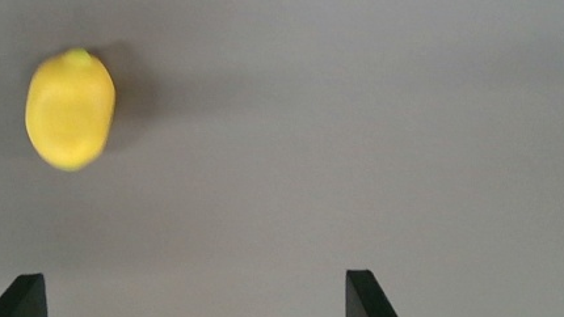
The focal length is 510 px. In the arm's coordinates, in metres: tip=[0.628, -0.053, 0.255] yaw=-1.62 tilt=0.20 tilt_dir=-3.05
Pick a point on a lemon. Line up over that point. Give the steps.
Lemon: at (71, 100)
Where the gripper would land: (204, 72)
Error right in the picture ≈ -0.094 m
Error up in the picture ≈ -0.006 m
Picture right, in the arm's axes = (cos(yaw), sin(yaw)) = (cos(-1.62), sin(-1.62)) = (-0.049, -0.999)
Picture up, in the arm's axes = (-sin(yaw), cos(yaw)) = (0.999, -0.049)
Move = error right × picture right + error up × picture up = -0.094 × (-0.049, -0.999) + (-0.006) × (0.999, -0.049) = (-0.001, 0.094) m
Target = tip + move = (0.628, -0.053) + (-0.001, 0.094) = (0.627, 0.041) m
Length of the move = √((-0.001)² + 0.094²) = 0.094 m
Lined up to begin with (within 0.02 m)? 0.094 ≥ 0.02, so no
